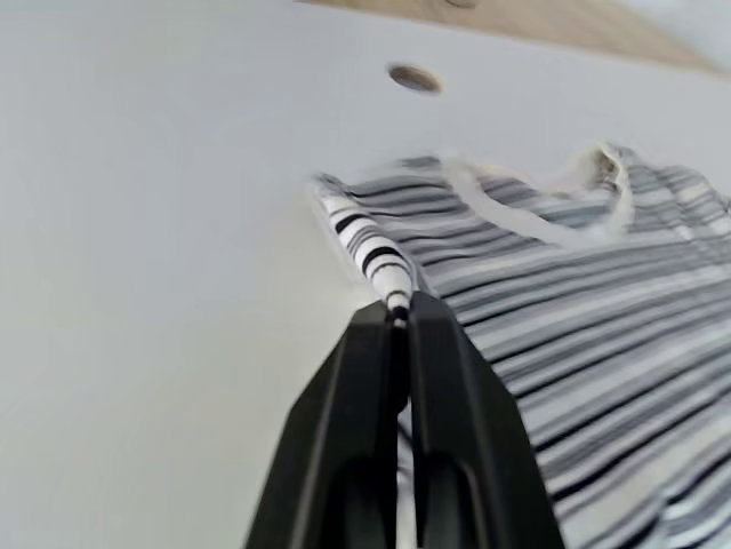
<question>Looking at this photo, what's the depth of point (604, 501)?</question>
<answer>14.8 cm</answer>
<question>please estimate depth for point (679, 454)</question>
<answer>16.7 cm</answer>
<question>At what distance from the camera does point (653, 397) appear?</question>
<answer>18.2 cm</answer>
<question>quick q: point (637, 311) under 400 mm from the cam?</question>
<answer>yes</answer>
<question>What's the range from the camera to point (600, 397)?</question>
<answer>17.5 cm</answer>
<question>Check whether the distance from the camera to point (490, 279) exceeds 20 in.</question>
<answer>no</answer>
